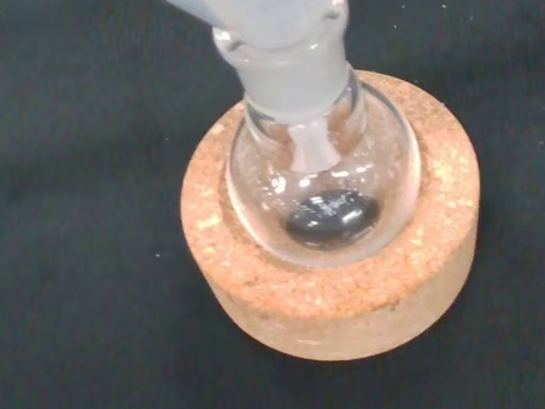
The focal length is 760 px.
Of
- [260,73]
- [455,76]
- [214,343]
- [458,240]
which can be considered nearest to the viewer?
[260,73]

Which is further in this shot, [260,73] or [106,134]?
[106,134]

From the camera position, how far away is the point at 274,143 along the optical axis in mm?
182

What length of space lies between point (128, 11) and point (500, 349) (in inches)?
7.25

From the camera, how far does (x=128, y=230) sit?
9.38 inches

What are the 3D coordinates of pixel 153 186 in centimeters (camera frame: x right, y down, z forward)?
(-3.9, -0.6, 24.6)

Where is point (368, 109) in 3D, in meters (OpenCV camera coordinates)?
(0.023, -0.023, 0.189)

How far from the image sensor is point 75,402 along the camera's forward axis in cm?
21.0

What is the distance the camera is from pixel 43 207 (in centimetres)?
24.9

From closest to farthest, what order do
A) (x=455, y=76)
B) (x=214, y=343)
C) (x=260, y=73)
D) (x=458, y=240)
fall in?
(x=260, y=73) < (x=458, y=240) < (x=214, y=343) < (x=455, y=76)

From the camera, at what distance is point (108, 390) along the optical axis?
21.1 cm

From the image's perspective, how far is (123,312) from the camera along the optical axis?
22.3 centimetres

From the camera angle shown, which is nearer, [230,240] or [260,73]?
[260,73]

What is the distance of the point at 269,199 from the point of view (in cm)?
19.0

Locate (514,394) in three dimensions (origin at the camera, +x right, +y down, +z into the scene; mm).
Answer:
(60, 47, 192)

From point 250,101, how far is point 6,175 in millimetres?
120

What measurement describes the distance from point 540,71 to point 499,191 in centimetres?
4.7

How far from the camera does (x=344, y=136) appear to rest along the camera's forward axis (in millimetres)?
183

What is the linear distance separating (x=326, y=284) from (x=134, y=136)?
105 mm

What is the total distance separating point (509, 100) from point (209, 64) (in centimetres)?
10.2

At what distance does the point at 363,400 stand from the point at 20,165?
0.141 metres

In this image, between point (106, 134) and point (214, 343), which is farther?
point (106, 134)

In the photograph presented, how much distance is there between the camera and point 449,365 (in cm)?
19.8
